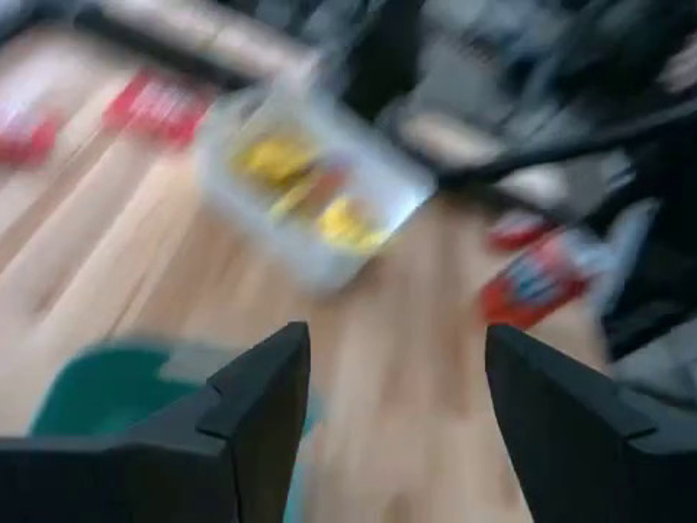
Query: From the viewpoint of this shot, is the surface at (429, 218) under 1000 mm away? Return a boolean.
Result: true
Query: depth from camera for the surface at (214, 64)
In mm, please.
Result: approximately 585 mm
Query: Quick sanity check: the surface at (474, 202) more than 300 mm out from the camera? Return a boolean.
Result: true
